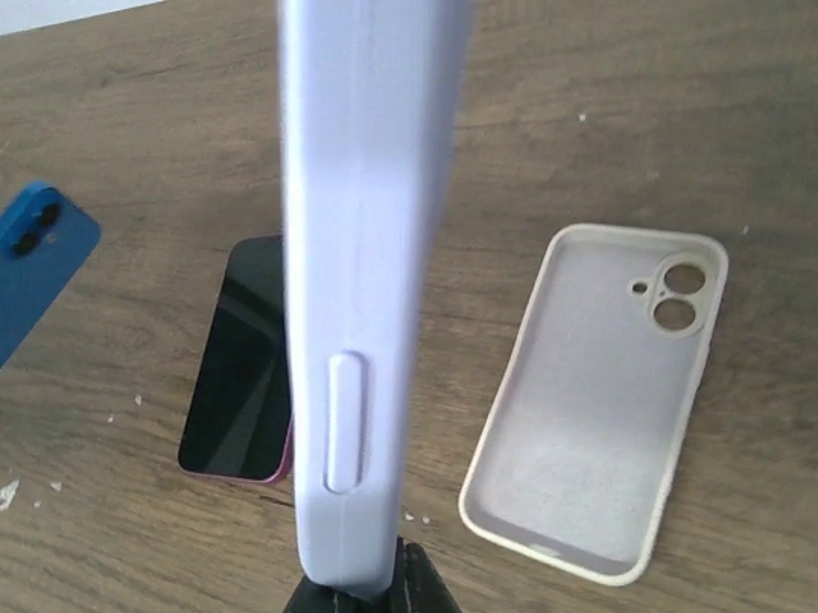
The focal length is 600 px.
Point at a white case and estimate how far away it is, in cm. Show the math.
Pixel: (566, 487)
Edge pixels: (542, 562), (653, 231)
Span in pixels = √((653 − 542)² + (562 − 231)²) = 349 px
True span ≈ 15.4 cm
Distance from the camera = focal length × true span / span in pixels = 600 × 15.4 / 349 = 26.5 cm
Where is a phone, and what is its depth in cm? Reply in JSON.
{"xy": [237, 419], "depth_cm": 32.2}
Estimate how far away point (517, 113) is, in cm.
33.3
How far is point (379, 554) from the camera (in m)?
0.07
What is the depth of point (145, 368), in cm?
37.5
